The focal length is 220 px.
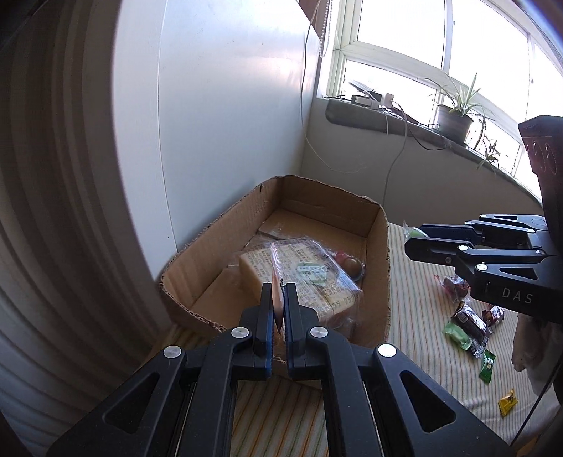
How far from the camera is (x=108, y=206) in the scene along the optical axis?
109mm

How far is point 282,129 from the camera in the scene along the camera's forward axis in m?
0.40

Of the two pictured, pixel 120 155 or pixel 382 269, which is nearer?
pixel 120 155

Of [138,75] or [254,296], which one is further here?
[254,296]

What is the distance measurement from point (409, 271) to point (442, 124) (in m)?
0.62

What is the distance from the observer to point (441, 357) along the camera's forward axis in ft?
0.54

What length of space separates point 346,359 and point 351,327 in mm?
145

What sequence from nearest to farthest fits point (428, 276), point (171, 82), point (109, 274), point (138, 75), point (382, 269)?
1. point (138, 75)
2. point (171, 82)
3. point (109, 274)
4. point (382, 269)
5. point (428, 276)

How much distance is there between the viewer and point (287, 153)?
490mm

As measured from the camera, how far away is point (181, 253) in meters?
0.17

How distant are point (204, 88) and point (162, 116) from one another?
5.4cm

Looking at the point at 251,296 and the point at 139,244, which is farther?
the point at 251,296

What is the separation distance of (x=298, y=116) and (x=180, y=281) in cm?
46.6

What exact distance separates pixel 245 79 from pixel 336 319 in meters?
0.26

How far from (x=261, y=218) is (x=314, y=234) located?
0.08m

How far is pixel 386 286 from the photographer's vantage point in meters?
0.17

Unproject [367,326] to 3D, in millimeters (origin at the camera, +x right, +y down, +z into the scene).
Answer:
(75, 85, 167)

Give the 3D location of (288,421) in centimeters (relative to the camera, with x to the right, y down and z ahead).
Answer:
(0.6, 14.7, 11.9)

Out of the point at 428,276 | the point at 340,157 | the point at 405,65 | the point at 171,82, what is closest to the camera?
the point at 171,82

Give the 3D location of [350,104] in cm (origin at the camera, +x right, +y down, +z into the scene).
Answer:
(21.2, -38.1, 57.7)

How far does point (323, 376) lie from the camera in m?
0.07

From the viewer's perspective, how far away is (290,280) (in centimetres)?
19.0

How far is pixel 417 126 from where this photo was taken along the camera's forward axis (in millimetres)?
535
